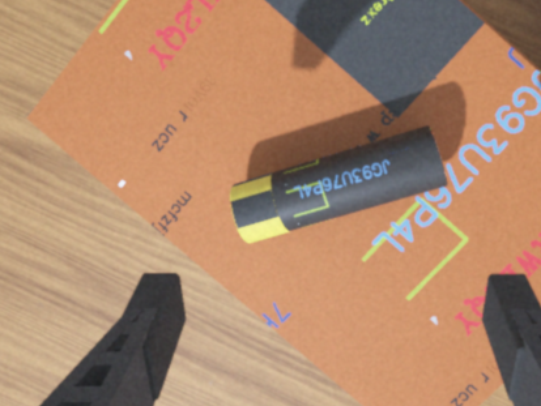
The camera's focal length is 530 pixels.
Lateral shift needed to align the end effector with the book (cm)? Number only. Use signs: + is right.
-0.3
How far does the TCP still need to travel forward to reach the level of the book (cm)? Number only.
7.5
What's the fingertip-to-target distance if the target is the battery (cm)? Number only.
4.6
